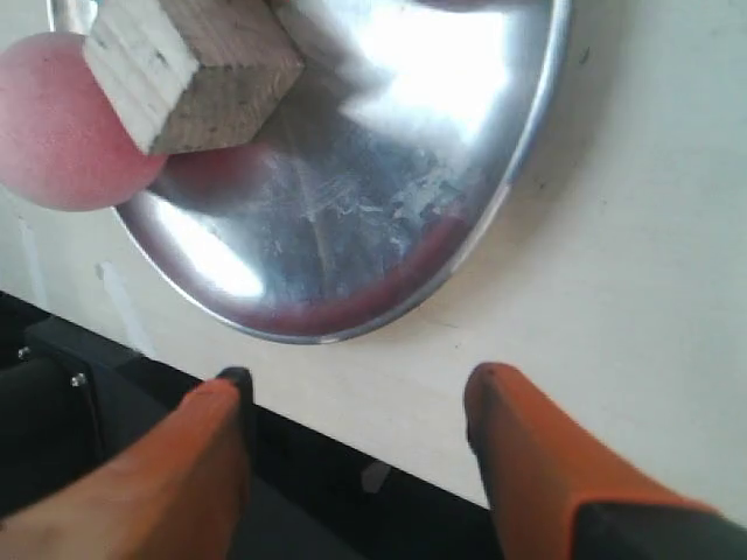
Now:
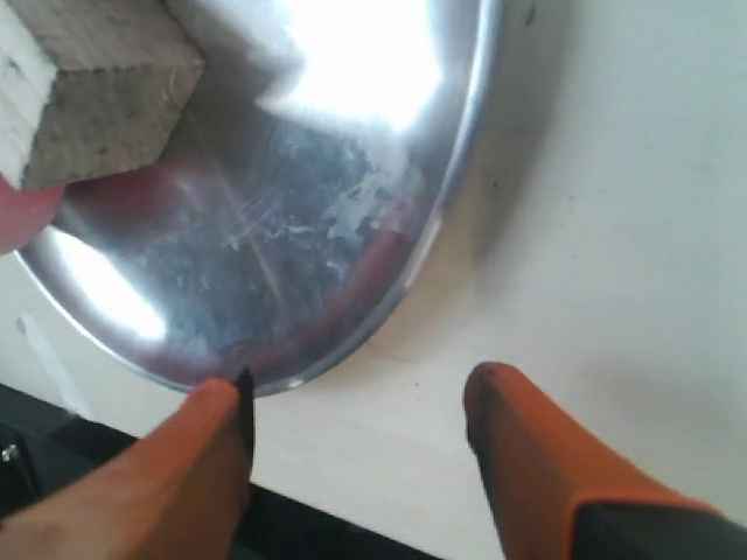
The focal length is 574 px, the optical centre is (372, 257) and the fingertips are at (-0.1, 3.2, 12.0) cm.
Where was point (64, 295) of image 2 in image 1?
[153, 247]
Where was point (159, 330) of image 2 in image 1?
[234, 283]
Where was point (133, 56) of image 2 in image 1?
[253, 57]
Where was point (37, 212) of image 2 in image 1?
[146, 174]
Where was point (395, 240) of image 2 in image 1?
[454, 224]
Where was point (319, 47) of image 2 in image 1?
[404, 63]
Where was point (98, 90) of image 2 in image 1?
[223, 82]
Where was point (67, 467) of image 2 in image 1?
[128, 397]
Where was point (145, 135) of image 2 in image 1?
[246, 120]
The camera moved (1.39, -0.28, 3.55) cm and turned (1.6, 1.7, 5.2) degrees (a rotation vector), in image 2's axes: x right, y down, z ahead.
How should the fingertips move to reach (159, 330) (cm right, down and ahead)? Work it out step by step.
Match in image 1: (234, 283)
Lens distortion: small
With the camera's turn undone = (234, 283) rotated by (-1.6, -1.7, -5.2) degrees = (219, 313)
Shift in x = 219 − 159 = 60 px
Pixels from centre = 219 − 372 = -153 px
Depth = (focal length × move right − pixels from centre × move ahead) / shift = (574 × 1.39 − (-153) × 3.55) / 60 = (797.86 − (-543.15)) / 60 = 1341.01 / 60 = 22.4 cm
Right of the camera = (x − centre x) × depth / focal length = (159 − 372) × 22.4 / 574 = -8.3 cm
Down from the camera = (y − centre y) × depth / focal length = (330 − 257) × 22.4 / 574 = 2.8 cm
From the fingertips = (right, down, depth) − fingertips = (-8.3, 2.8, 22.4) − (-0.1, 3.2, 12.0) = (-8.2, -0.4, 10.4) cm
Is that point where the fingertips would close? no
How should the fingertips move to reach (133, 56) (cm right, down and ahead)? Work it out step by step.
Match in image 1: (253, 57)
Lens distortion: small
With the camera's turn undone = (253, 57) rotated by (-1.6, -1.7, -5.2) degrees = (219, 86)
Shift in x = 219 − 133 = 86 px
Pixels from centre = 219 − 372 = -153 px
Depth = (focal length × move right − pixels from centre × move ahead) / shift = (574 × 1.39 − (-153) × 3.55) / 86 = (797.86 − (-543.15)) / 86 = 1341.01 / 86 = 15.6 cm
Right of the camera = (x − centre x) × depth / focal length = (133 − 372) × 15.6 / 574 = -6.5 cm
Down from the camera = (y − centre y) × depth / focal length = (56 − 257) × 15.6 / 574 = -5.5 cm
From the fingertips = (right, down, depth) − fingertips = (-6.5, -5.5, 15.6) − (-0.1, 3.2, 12.0) = (-6.4, -8.7, 3.6) cm
Is that point where the fingertips would close? no
